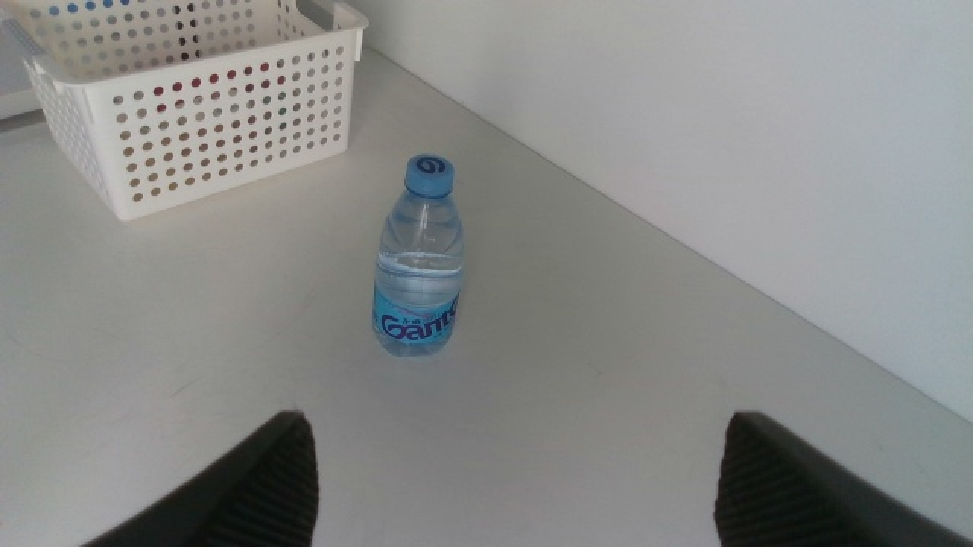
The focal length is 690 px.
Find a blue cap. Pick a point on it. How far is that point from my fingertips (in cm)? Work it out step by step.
Where the fingertips would meet: pixel (524, 455), depth ≈ 11.9 cm
Blue cap: pixel (431, 167), depth ≈ 45.3 cm
Forward = object depth - fingertip depth = 45.3 - 11.9 = 33.4 cm
Right of the fingertips ≈ -4.3 cm
Down from the fingertips ≈ -10.0 cm
Straight-line distance = √(forward² + right² + down²) = √(33.4² + (-4.3)² + (-10.0)²) = 35.1 cm
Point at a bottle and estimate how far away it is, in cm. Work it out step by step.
Pixel: (420, 248)
Opposite edges: (377, 254), (460, 258)
Apparent size = √((460 - 377)² + (258 - 254)²) = 83 px
Physical size ≈ 5.8 cm
Depth = focal length · physical size / apparent size = 690 · 5.8 / 83 = 48.2 cm
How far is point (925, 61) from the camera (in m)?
0.493
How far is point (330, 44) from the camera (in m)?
0.615
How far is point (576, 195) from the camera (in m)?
0.762
